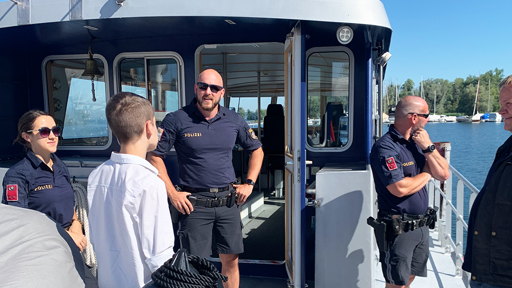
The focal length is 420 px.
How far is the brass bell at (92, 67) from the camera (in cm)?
405.5
